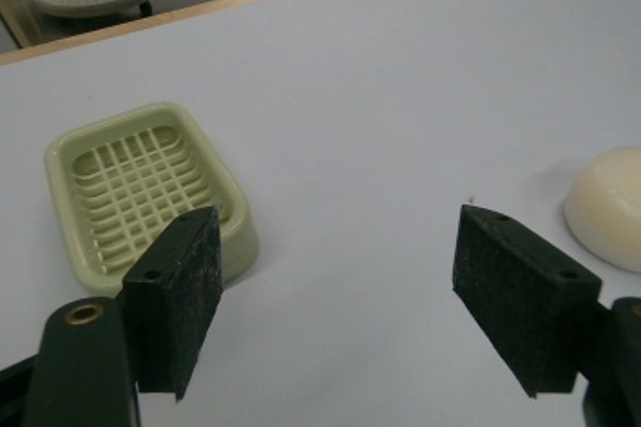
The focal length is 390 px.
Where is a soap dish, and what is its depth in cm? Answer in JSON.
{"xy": [116, 163], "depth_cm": 23.0}
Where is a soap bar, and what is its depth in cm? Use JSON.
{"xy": [627, 208], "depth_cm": 18.7}
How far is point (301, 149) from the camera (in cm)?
26.3
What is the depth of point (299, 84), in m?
0.310
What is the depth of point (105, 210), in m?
0.207
